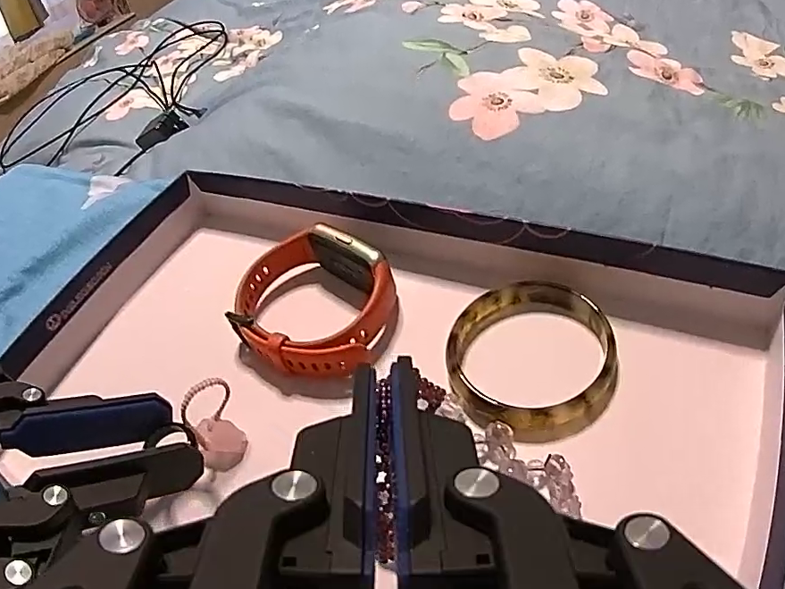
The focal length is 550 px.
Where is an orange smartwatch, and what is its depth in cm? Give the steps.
Location: (352, 260)
Endpoints: (282, 371), (349, 234)
Apparent span = sqrt((349 - 282)^2 + (371 - 234)^2) = 153 px
True span: about 6.2 cm
Depth = focal length * true span / apparent span = 550 * 6.2 / 153 = 22.3 cm
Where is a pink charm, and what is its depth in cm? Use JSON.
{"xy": [222, 442], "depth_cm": 18.5}
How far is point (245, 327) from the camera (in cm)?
21.2
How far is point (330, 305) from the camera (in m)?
0.24
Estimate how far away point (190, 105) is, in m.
0.73
